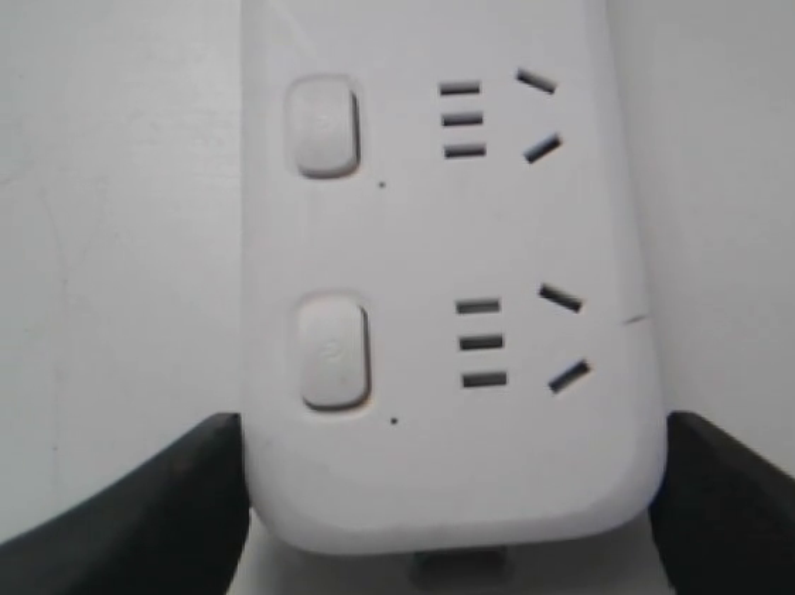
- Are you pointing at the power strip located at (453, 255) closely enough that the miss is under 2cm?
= no
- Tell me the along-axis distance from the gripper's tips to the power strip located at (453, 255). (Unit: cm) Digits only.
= 1.3
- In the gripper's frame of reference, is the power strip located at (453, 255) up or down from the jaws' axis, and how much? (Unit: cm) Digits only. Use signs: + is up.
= 3.9
